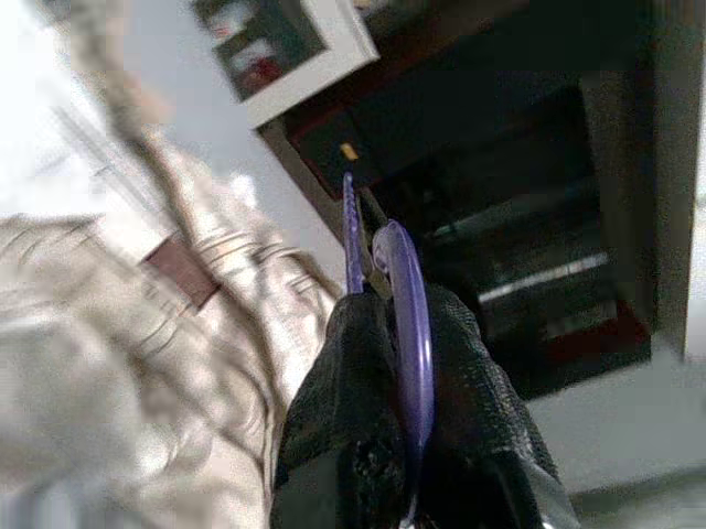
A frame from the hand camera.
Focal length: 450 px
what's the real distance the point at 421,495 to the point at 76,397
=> 143 mm.
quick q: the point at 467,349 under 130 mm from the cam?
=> Yep.
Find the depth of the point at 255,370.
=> 237 mm.
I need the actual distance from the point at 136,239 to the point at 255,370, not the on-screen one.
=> 89 mm.
